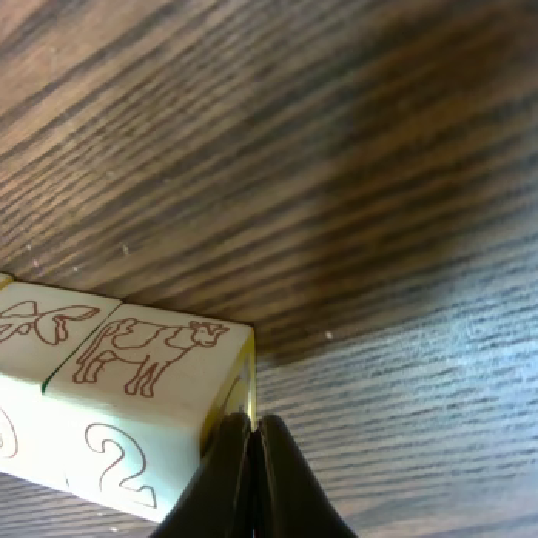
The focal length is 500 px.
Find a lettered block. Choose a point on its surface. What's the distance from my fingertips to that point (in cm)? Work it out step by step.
Where the fingertips would meet: pixel (248, 442), depth ≈ 9.5 cm
Lettered block: pixel (139, 396), depth ≈ 8.7 cm
Forward = object depth - fingertip depth = 8.7 - 9.5 = -0.8 cm
Right of the fingertips ≈ -1.9 cm
Down from the fingertips ≈ -1.1 cm
Total distance = √(forward² + right² + down²) = √((-0.8)² + (-1.9)² + (-1.1)²) = 2.3 cm
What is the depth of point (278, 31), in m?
0.08
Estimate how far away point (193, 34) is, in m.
0.08
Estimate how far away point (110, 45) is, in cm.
8.6
